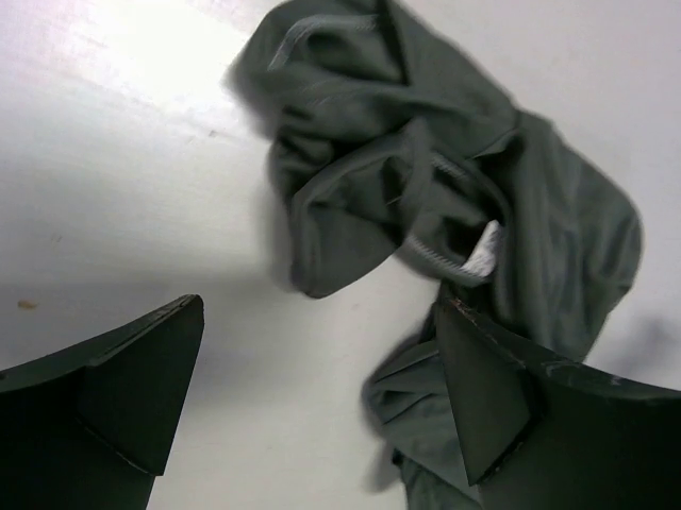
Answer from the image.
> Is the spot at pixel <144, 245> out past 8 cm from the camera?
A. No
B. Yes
B
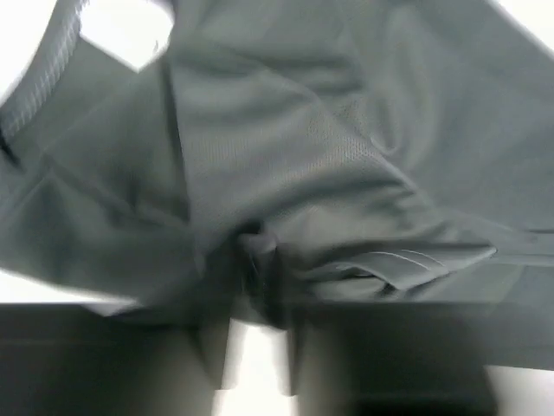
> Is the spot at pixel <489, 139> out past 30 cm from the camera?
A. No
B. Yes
A
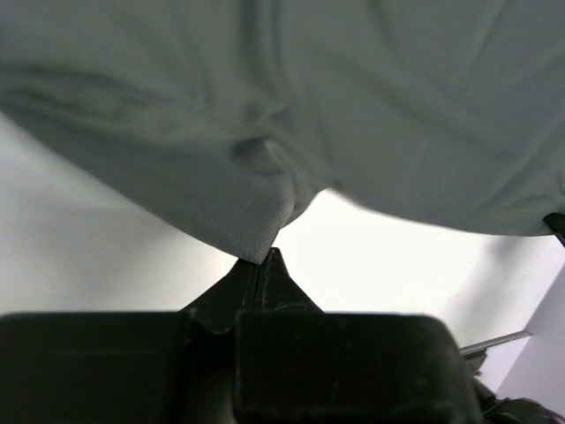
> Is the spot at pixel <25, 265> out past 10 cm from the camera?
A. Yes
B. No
A
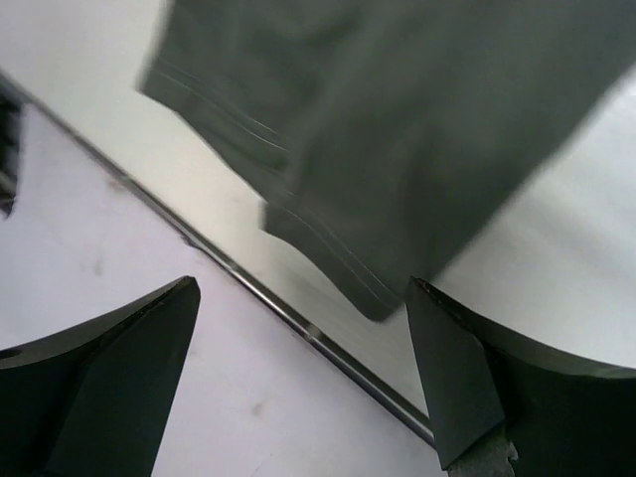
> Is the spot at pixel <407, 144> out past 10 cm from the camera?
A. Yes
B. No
A
